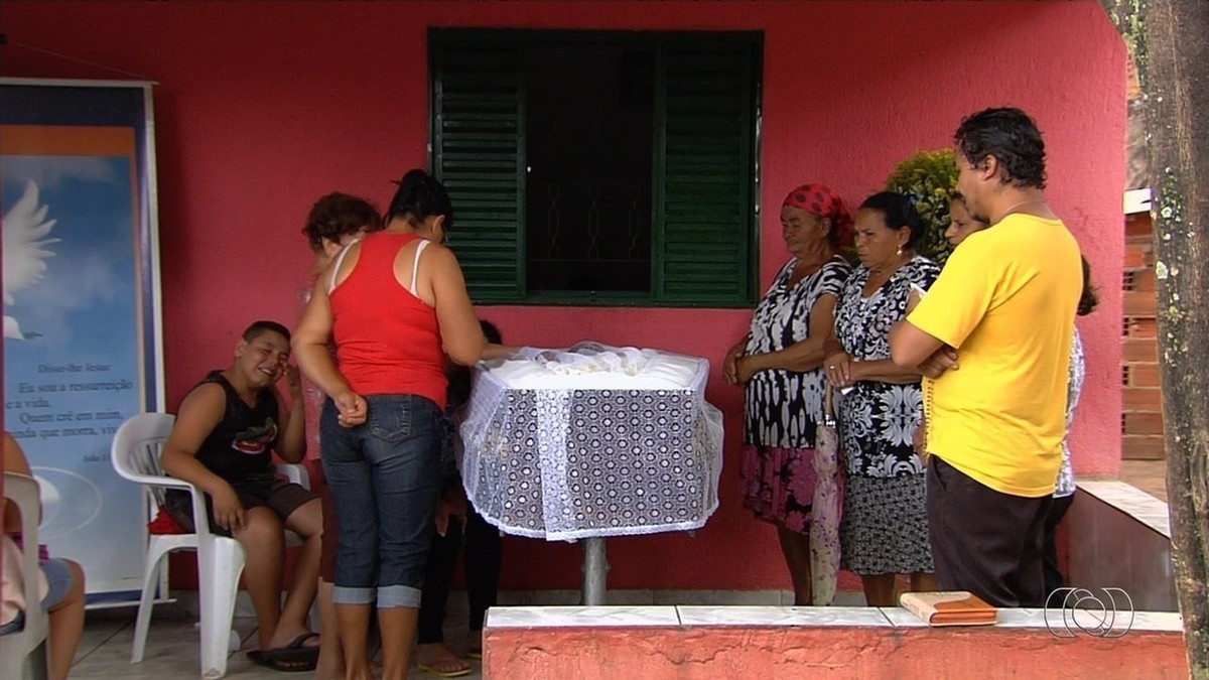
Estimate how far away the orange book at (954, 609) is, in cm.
256.8
